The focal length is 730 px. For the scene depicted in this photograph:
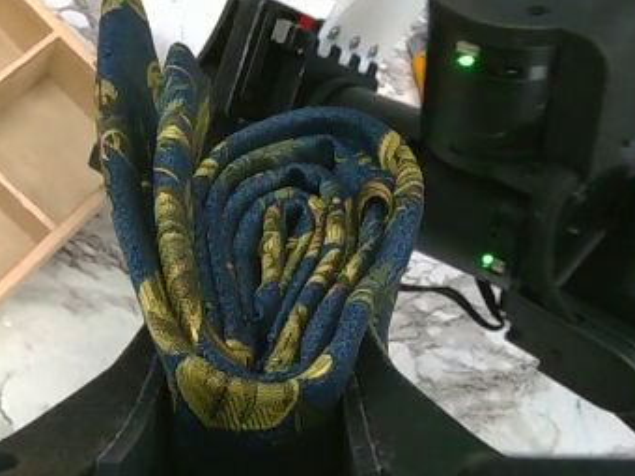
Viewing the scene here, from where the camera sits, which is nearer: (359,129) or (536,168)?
(359,129)

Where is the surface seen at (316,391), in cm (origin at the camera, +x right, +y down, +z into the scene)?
(0.0, 2.1, 9.9)

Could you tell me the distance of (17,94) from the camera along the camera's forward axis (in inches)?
15.89

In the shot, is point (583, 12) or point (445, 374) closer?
point (583, 12)

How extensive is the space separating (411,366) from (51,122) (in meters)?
0.278

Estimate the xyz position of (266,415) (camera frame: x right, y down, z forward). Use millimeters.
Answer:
(-7, 24, 98)

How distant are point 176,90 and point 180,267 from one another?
0.038 meters

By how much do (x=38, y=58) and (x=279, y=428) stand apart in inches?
13.24

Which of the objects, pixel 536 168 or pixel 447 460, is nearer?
pixel 447 460

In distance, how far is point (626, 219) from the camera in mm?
258

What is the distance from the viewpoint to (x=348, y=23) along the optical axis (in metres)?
0.317

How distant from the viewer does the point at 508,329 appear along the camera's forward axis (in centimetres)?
26.7

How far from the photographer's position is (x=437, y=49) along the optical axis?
23.2cm

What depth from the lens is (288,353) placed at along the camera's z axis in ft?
0.353

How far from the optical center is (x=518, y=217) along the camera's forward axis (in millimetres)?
258

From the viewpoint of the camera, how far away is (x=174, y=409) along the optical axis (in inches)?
3.98

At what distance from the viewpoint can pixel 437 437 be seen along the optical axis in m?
0.083

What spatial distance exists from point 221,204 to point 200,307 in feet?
0.076

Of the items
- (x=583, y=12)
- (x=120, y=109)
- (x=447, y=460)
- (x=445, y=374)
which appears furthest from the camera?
(x=445, y=374)

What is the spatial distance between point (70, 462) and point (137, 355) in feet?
0.130

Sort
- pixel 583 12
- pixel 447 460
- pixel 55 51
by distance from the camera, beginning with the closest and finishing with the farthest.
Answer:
pixel 447 460, pixel 583 12, pixel 55 51

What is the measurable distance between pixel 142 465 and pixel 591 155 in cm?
18.7

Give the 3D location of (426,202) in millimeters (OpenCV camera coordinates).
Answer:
(42, -14, 283)
